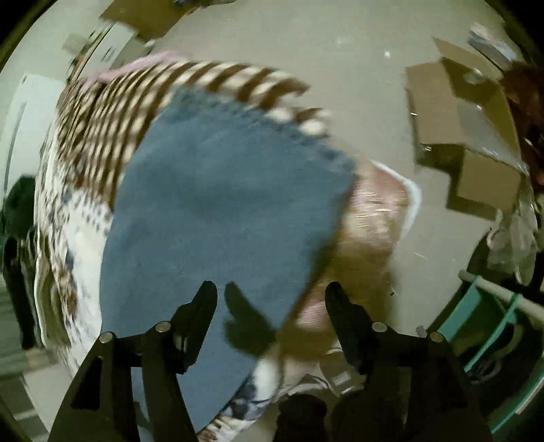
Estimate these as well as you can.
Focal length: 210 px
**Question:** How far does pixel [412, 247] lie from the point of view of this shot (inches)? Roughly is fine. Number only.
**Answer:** 8

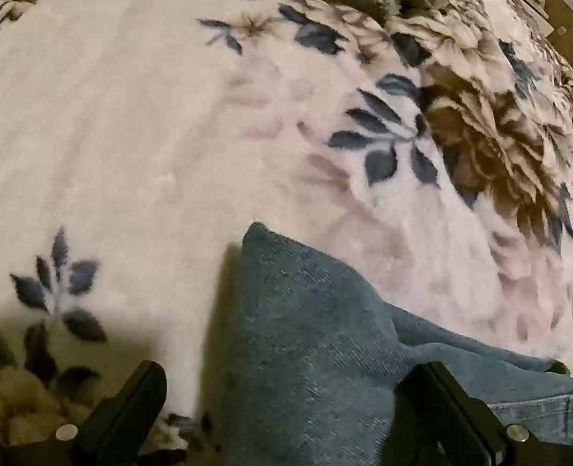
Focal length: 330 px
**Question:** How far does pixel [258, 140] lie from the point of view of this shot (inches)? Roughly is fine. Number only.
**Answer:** 7

